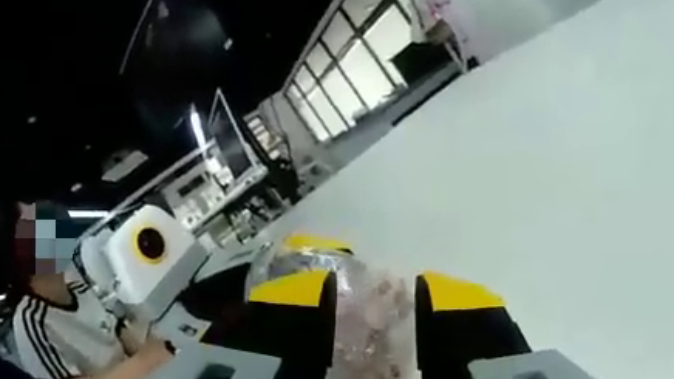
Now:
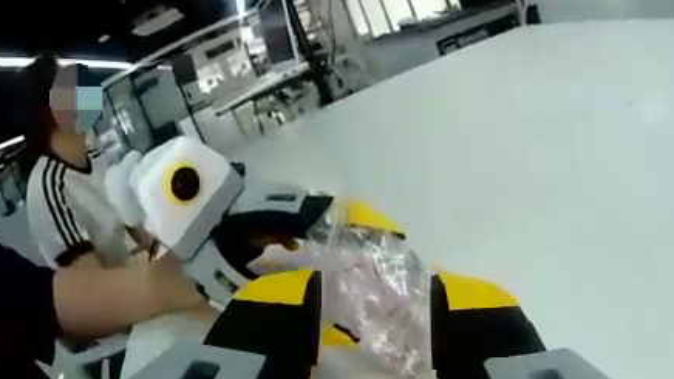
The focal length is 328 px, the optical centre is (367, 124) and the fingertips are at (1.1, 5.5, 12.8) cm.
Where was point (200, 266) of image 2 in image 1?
[168, 324]
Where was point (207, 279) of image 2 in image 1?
[175, 333]
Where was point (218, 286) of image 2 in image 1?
[185, 337]
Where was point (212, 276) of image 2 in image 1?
[180, 329]
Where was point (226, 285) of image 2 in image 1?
[192, 334]
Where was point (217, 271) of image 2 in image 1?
[184, 325]
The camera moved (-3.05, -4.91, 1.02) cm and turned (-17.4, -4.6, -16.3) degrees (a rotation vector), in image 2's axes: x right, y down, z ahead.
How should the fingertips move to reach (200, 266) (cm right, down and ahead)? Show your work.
In image 1: (168, 324)
Lens distortion: too large to triangulate
Estimated depth ≈ 17.1 cm
Right of the camera ≈ -10.4 cm
Down from the camera ≈ 8.8 cm
From the fingertips = (right, down, depth) − fingertips = (-10.4, 8.8, 17.1) − (1.1, 5.5, 12.8) = (-11.5, 3.3, 4.3) cm
Would closing now pinch that exact spot? no
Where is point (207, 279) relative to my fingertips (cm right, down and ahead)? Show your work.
In image 1: (175, 333)
Lens distortion: too large to triangulate
Estimated depth ≈ 17.0 cm
Right of the camera ≈ -10.0 cm
Down from the camera ≈ 9.6 cm
From the fingertips = (right, down, depth) − fingertips = (-10.0, 9.6, 17.0) − (1.1, 5.5, 12.8) = (-11.1, 4.1, 4.2) cm
Would closing now pinch that exact spot? no
